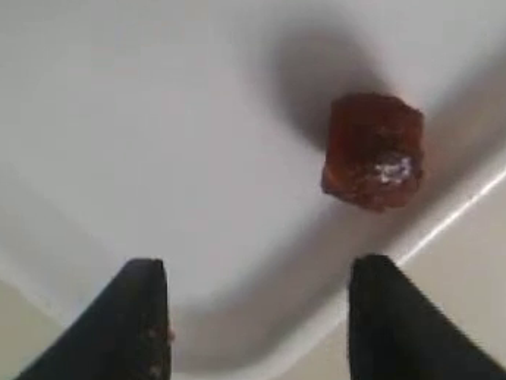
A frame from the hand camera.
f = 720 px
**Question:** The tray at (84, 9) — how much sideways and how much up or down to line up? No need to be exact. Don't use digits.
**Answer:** thirty-eight millimetres left / thirty-eight millimetres up

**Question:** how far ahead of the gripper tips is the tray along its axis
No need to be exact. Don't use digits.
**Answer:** fifty-six millimetres

